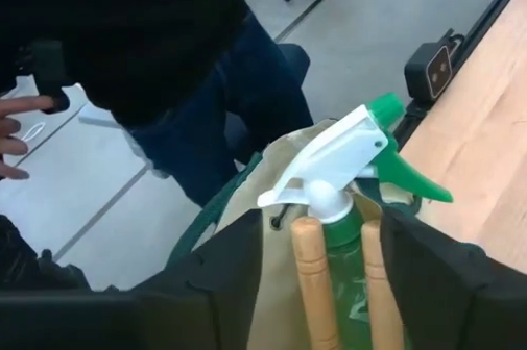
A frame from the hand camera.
- lateral move to align with the green-and-white spray bottle: Right by 20 millimetres
- alignment offset from the tool axis to the wooden handle at (307, 225): Left by 3 millimetres and down by 34 millimetres
- the wooden handle at (307, 225) forward offset from the fingertips along the gripper's pointing direction: 55 millimetres
- range to the green-and-white spray bottle: 172 millimetres
- the green-and-white spray bottle height off gripper centerline, wrist view: Up by 1 millimetre
